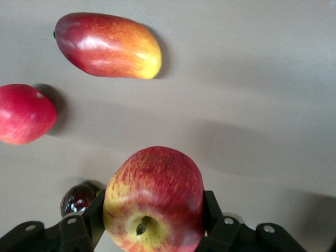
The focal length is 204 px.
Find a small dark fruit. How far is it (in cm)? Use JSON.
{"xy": [77, 199], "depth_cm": 29.5}
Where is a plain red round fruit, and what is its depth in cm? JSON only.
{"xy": [24, 114], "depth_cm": 24.0}
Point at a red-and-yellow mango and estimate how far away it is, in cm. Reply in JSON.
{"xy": [107, 46], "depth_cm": 20.3}
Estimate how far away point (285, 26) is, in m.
0.222
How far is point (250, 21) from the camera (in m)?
0.226
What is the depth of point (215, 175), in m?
0.295
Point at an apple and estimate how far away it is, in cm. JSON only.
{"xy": [154, 199], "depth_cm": 11.7}
